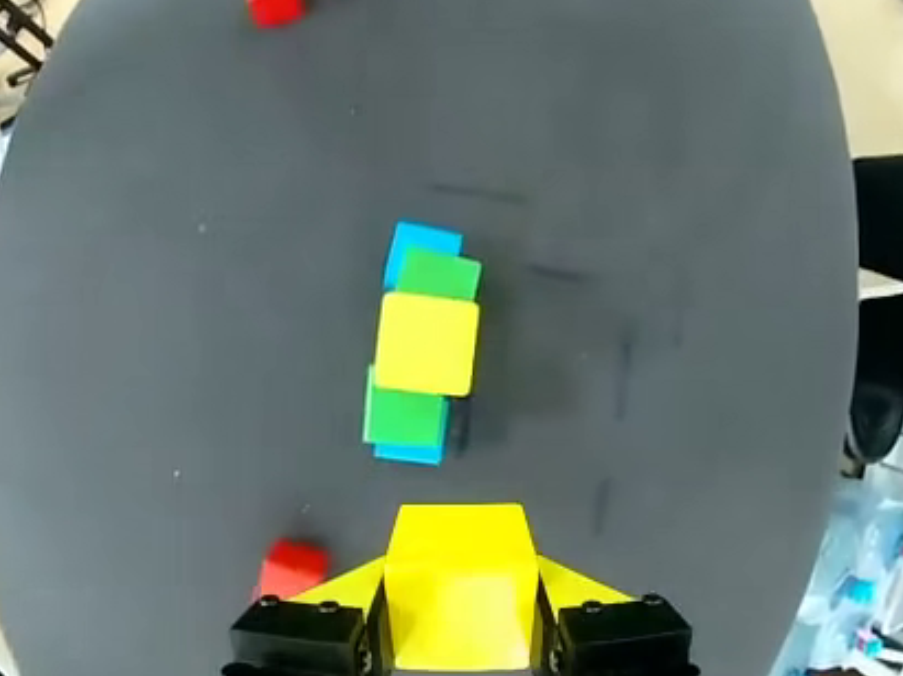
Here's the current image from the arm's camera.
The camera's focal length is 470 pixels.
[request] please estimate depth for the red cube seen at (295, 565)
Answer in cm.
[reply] 20.8 centimeters
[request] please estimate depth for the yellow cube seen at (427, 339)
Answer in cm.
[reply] 14.3 centimeters
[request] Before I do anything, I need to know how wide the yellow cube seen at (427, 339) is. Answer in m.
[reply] 0.030 meters
